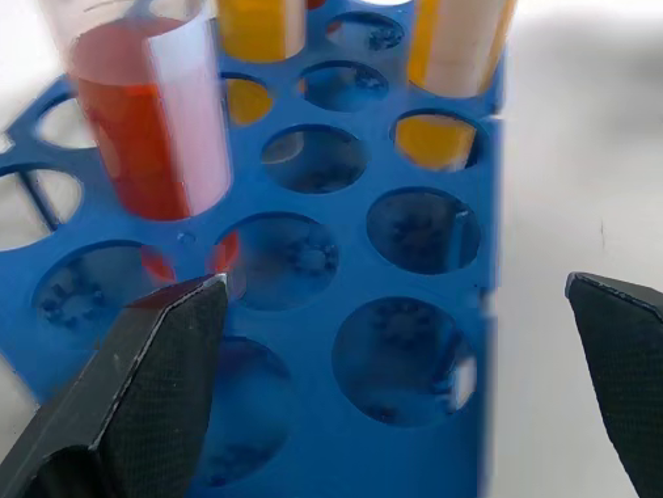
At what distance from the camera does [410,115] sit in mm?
158

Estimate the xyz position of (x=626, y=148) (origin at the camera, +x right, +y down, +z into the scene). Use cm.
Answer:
(13.3, -4.5, 22.4)

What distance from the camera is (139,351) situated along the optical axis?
6.7 centimetres

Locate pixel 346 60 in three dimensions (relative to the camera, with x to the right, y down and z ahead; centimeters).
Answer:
(0.5, -6.3, 17.2)

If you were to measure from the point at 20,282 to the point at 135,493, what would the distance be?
0.069 meters

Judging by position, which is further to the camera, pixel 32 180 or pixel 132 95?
pixel 32 180

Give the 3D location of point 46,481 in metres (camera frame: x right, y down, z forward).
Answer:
(-0.030, 0.025, 0.054)

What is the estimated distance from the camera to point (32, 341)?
102mm

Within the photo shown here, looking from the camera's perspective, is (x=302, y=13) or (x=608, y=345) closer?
(x=608, y=345)

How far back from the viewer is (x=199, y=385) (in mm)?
84

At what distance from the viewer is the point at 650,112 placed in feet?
0.796

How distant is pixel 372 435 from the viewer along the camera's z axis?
9.5 centimetres

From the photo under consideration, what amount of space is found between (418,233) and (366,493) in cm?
7.6

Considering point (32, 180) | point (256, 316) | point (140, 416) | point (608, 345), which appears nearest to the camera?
point (140, 416)

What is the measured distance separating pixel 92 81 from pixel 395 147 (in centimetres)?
7.9

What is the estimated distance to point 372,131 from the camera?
0.150m

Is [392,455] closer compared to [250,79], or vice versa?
[392,455]

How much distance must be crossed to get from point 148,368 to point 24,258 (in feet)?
0.222

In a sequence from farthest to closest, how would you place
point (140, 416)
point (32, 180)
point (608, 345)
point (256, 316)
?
point (32, 180) → point (256, 316) → point (608, 345) → point (140, 416)

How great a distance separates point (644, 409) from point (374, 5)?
0.553 feet

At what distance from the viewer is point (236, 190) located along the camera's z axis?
0.134 metres

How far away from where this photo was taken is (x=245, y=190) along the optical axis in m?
0.134

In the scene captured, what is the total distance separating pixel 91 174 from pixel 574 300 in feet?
0.395
